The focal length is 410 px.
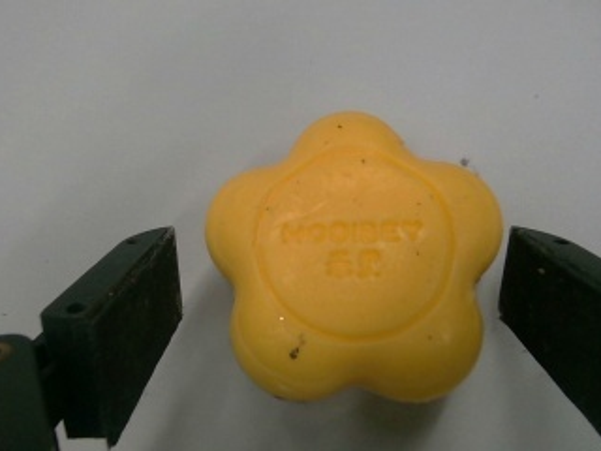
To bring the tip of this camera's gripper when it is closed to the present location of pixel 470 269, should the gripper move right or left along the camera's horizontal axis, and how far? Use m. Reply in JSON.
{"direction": "right", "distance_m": 0.025}

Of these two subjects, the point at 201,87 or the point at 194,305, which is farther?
the point at 201,87

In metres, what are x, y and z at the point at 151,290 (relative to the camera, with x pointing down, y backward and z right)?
(0.013, -0.079, -0.029)

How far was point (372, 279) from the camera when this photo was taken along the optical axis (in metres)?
0.079

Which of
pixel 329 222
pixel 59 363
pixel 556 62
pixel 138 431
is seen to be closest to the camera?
pixel 59 363

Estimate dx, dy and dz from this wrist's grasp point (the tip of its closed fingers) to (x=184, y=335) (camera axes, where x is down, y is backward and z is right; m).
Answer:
(0.023, 0.000, -0.041)

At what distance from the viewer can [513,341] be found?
10.8 cm

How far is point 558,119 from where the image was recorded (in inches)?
4.96

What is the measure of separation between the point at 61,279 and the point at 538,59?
0.165 m

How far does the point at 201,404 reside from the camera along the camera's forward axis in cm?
10.8

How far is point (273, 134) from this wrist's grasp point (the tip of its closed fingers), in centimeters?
4.4

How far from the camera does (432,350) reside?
76 millimetres

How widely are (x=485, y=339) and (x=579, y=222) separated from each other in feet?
0.145

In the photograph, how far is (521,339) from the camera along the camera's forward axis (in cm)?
8.7

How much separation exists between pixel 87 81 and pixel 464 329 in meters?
0.143

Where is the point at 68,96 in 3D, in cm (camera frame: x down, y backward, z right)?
(-4.5, -14.1, -8.1)

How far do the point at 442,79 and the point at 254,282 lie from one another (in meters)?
0.096

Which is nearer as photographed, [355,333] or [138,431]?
[355,333]

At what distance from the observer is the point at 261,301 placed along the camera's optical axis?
0.080 metres

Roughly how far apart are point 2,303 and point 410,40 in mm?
154

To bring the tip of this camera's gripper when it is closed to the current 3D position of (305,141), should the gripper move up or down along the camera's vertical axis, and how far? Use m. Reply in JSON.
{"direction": "up", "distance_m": 0.027}

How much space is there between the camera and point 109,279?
71mm

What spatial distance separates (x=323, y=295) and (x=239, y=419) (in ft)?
0.166

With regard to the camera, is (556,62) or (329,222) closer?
(329,222)

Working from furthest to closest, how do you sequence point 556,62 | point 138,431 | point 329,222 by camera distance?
1. point 556,62
2. point 138,431
3. point 329,222

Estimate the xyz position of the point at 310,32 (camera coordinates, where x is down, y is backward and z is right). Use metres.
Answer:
(-0.067, -0.142, 0.004)

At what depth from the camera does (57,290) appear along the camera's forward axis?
120mm
